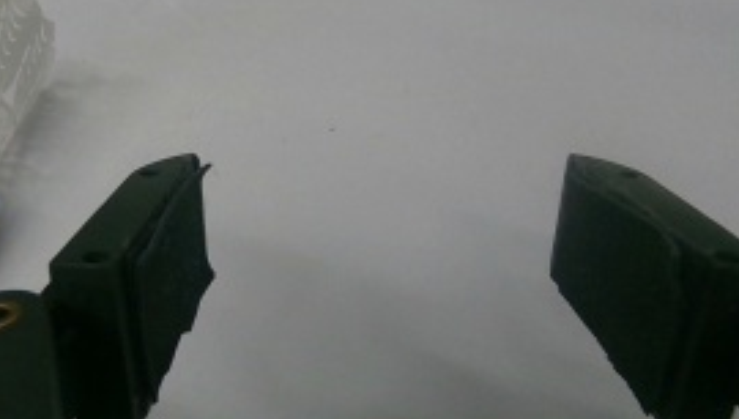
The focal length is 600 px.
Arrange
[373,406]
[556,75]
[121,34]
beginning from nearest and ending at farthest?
[373,406], [556,75], [121,34]

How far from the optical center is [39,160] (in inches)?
6.86

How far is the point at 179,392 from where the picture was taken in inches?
5.04

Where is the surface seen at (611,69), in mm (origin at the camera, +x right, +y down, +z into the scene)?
(71, -41, 178)

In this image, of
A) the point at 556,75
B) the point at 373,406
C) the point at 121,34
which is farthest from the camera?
the point at 121,34

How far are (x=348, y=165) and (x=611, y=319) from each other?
0.295 ft

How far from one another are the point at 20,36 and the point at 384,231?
115 mm

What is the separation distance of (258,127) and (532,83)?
82 mm

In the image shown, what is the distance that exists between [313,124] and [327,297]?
0.187 feet

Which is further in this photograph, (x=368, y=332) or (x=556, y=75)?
(x=556, y=75)

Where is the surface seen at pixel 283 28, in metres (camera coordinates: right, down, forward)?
(-0.030, -0.063, 0.203)

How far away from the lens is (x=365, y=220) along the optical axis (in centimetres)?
15.2

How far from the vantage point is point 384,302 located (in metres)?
0.138

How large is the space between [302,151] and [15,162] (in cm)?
9.0

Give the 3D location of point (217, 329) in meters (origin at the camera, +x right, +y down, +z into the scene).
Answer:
(-0.035, 0.028, 0.136)

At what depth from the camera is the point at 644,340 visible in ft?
0.264

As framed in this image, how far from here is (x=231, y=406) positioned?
0.412 feet

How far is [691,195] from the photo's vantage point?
0.492 ft

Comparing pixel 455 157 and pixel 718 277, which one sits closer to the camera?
pixel 718 277

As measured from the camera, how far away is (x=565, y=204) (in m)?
0.097

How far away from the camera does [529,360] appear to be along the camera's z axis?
0.127 metres

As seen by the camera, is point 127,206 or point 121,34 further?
point 121,34
